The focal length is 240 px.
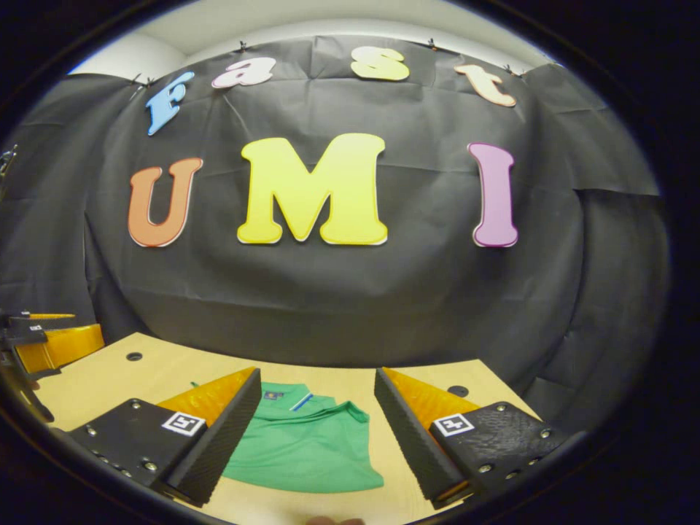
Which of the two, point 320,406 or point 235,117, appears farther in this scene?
point 235,117

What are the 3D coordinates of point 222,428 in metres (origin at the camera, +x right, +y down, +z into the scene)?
(-0.049, 0.078, 0.061)

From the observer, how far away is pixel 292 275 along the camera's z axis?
1.701 feet

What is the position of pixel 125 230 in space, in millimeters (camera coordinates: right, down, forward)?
(-717, -131, 487)

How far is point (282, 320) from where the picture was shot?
0.528 meters

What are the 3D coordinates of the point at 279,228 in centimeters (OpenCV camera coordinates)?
(-16.1, -9.0, 51.8)

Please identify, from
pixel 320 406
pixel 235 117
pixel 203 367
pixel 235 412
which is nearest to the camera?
pixel 235 412

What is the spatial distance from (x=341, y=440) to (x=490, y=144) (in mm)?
878

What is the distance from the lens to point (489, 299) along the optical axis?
0.536 m

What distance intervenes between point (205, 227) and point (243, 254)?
0.465 feet

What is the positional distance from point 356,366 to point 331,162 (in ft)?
1.907

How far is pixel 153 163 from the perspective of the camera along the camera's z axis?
486 millimetres

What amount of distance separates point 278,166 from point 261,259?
26.3 cm

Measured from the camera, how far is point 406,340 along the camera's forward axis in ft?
1.788

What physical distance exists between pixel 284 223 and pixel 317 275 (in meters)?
0.158

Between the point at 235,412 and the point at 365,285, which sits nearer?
the point at 235,412

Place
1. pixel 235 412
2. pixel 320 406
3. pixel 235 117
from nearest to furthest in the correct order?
pixel 235 412
pixel 320 406
pixel 235 117

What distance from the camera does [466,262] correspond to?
524 mm

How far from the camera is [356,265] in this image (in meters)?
0.523

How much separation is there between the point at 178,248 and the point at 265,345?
1.261ft

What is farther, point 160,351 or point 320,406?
point 160,351

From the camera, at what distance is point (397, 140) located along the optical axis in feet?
1.730

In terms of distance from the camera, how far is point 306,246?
52.2 centimetres
